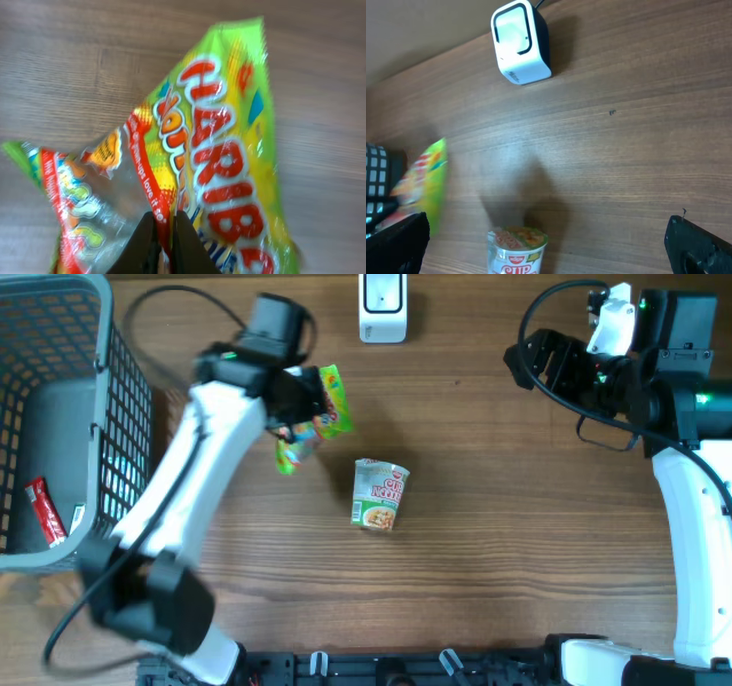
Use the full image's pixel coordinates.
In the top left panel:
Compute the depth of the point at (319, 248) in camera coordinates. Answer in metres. about 0.331 m
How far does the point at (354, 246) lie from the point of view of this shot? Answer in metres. about 0.345 m
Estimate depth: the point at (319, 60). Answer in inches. about 11.6 in
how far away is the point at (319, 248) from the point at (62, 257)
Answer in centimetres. about 31.4 cm
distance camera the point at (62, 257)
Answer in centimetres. about 24.7 cm
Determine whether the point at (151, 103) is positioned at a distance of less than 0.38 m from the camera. yes
